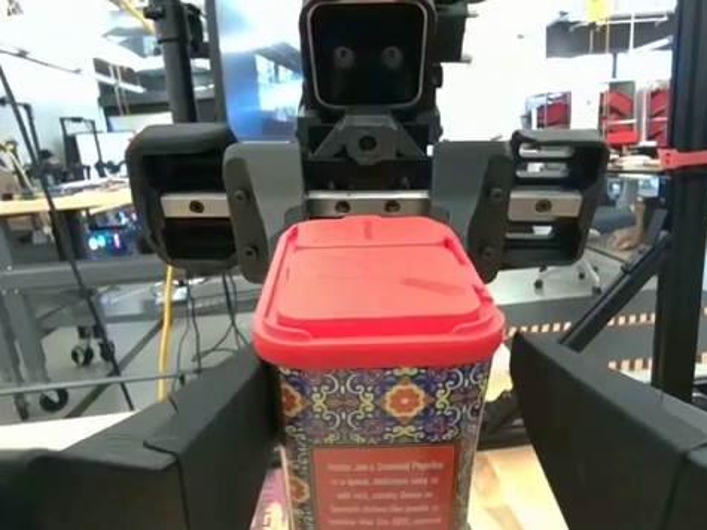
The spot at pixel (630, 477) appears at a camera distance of 2.6 in.
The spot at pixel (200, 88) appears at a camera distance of 34.9 in.
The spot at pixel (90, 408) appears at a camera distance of 92.1 in.
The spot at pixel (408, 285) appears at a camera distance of 3.7 in.
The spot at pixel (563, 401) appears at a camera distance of 3.3 in.
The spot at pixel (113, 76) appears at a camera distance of 182.3 in.
